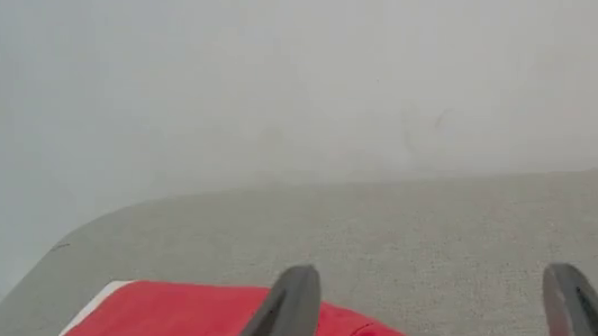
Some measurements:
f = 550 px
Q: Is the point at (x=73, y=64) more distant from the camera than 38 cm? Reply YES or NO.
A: YES.
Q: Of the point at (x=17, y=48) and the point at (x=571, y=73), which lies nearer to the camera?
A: The point at (x=571, y=73).
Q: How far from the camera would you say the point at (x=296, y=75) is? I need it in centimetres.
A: 58.9 cm.
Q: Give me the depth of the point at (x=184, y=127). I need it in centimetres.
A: 64.9 cm.
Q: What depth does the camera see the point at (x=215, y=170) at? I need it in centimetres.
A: 67.0 cm.
